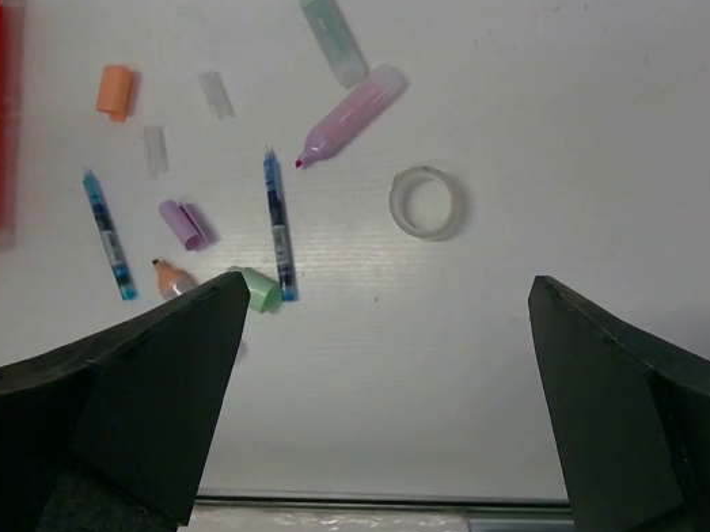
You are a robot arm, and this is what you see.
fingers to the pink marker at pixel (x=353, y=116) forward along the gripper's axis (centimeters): 24
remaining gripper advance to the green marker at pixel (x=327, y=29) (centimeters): 30
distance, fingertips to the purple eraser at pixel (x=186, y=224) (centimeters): 31
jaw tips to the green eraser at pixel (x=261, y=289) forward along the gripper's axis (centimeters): 13
